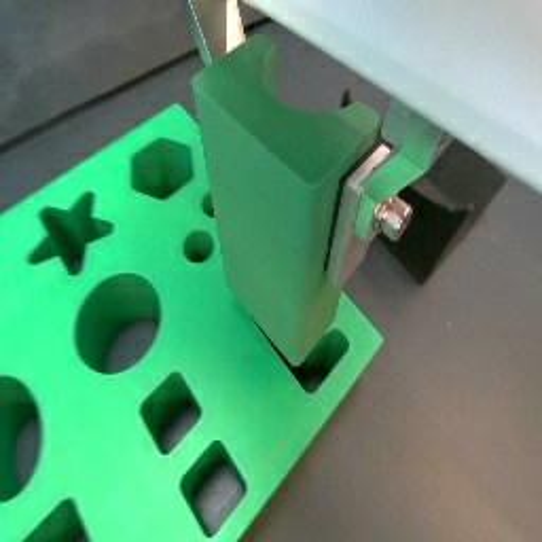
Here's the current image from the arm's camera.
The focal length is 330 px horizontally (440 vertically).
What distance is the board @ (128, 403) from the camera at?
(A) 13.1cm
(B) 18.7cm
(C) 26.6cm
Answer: B
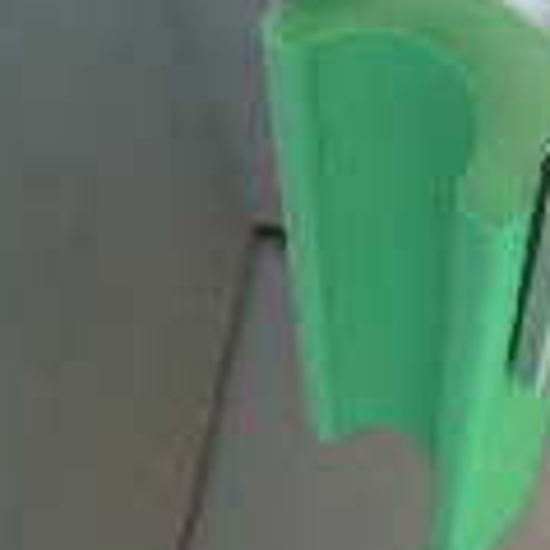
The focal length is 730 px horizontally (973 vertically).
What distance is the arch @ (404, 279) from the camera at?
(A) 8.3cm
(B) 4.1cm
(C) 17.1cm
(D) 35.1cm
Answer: C
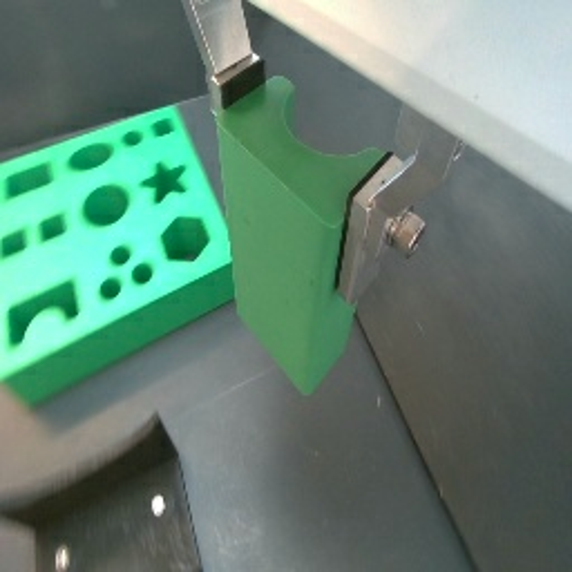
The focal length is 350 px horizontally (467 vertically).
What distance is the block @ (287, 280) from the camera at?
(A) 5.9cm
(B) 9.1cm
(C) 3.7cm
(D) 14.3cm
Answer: D
